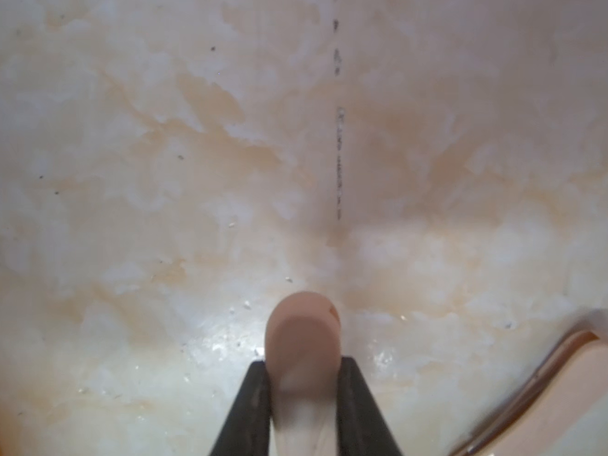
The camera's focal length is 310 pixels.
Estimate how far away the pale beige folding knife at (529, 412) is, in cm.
14.2
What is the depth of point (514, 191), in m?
0.125
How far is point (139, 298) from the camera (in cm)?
14.6
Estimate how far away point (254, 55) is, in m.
0.120
